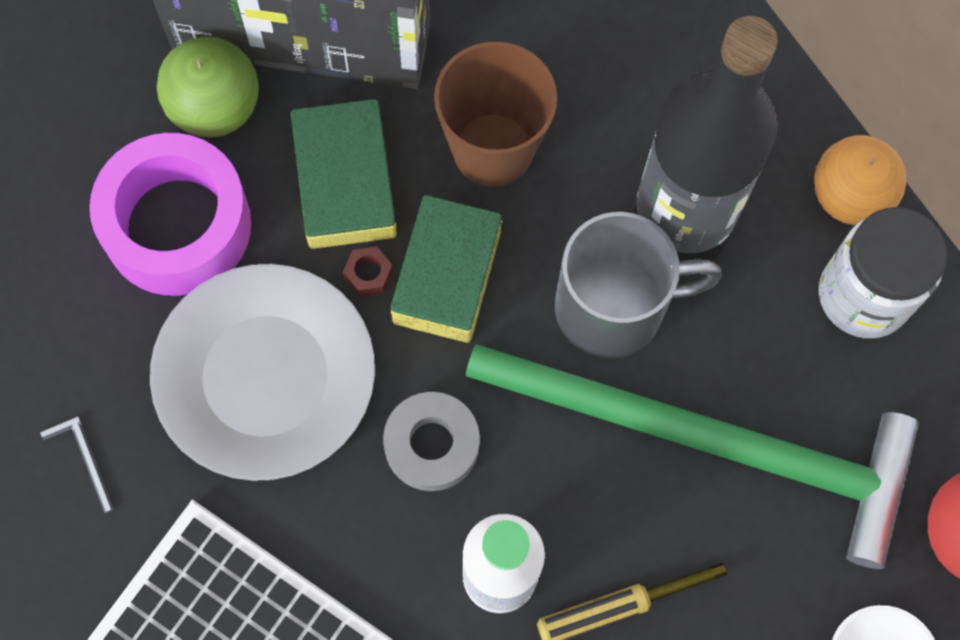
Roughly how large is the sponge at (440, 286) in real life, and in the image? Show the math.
Real span ≈ 9.9 cm
Opposite edges: (428, 332), (463, 204)
Span in pixels = √((463 − 428)² + (332 − 204)²) = 133 px
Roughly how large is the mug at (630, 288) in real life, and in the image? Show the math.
Real span ≈ 8.8 cm
Opposite edges: (578, 228), (660, 322)
Span in pixels = √((660 − 578)² + (322 − 228)²) = 125 px
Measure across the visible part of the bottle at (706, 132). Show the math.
Real span ≈ 7.4 cm
Opposite edges: (662, 111), (765, 160)
Span in pixels = √((765 − 662)² + (160 − 111)²) = 114 px
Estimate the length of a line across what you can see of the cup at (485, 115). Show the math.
Real span ≈ 10.1 cm
Opposite edges: (460, 168), (520, 47)
Span in pixels = √((520 − 460)² + (168 − 47)²) = 135 px
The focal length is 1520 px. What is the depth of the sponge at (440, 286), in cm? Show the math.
Depth = focal length × real span / span in pixels = 1520 × 9.9 / 133 = 113.1 cm
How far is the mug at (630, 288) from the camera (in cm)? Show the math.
Depth = focal length × real span / span in pixels = 1520 × 8.8 / 125 = 107.0 cm
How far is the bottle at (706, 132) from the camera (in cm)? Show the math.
Depth = focal length × real span / span in pixels = 1520 × 7.4 / 114 = 98.7 cm
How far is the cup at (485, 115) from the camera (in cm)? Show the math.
Depth = focal length × real span / span in pixels = 1520 × 10.1 / 135 = 113.7 cm
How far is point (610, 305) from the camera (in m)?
1.148
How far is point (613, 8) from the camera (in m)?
1.227
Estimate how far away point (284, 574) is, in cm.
107.5
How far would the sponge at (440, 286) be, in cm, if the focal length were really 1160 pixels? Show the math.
Depth = focal length × real span / span in pixels = 1160 × 9.9 / 133 = 86.3 cm
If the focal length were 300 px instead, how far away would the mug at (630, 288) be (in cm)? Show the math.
Depth = focal length × real span / span in pixels = 300 × 8.8 / 125 = 21.1 cm
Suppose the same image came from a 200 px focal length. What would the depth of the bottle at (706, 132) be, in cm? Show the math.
Depth = focal length × real span / span in pixels = 200 × 7.4 / 114 = 13.0 cm
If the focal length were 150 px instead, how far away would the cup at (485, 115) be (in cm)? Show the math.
Depth = focal length × real span / span in pixels = 150 × 10.1 / 135 = 11.2 cm
